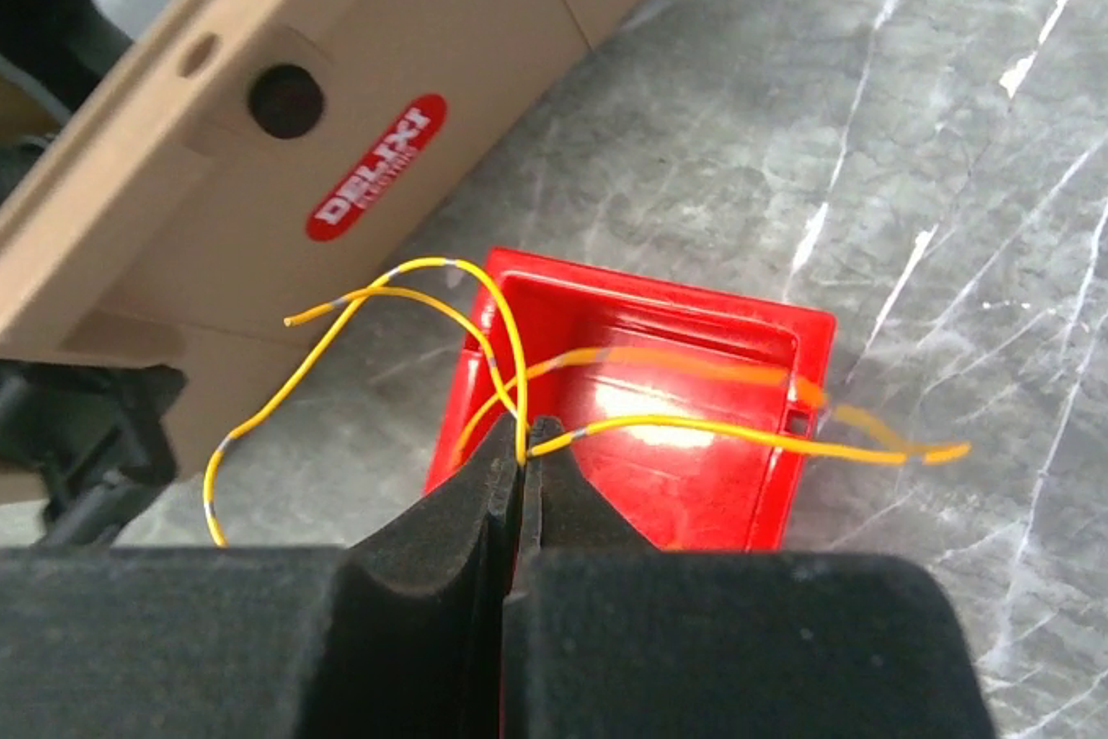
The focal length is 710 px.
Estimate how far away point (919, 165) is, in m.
0.285
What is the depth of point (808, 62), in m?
0.306
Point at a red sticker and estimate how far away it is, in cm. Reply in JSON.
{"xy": [407, 136], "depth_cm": 28.4}
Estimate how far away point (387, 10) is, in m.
0.220
